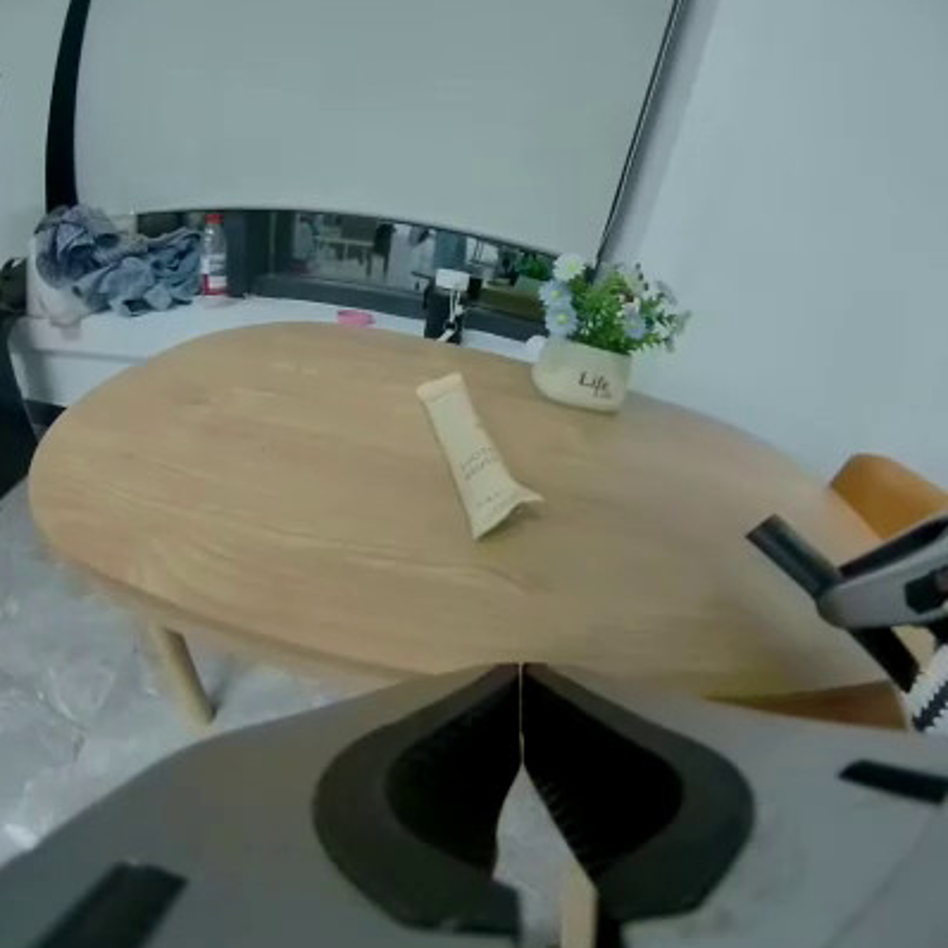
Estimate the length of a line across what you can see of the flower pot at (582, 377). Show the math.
True span ≈ 12.4 cm
Edges: (533, 362), (628, 388)
Span in the image = √((628 − 533)² + (388 − 362)²) = 98 px
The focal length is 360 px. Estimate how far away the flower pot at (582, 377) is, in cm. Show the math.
Distance from the camera = focal length × true span ÷ span in the image = 360 × 12.4 ÷ 98 = 45.6 cm
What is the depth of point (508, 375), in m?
0.480
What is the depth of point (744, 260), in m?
0.547
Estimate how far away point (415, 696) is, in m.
0.083
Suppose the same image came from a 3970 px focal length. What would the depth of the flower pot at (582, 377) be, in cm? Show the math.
Distance from the camera = focal length × true span ÷ span in the image = 3970 × 12.4 ÷ 98 = 502.3 cm
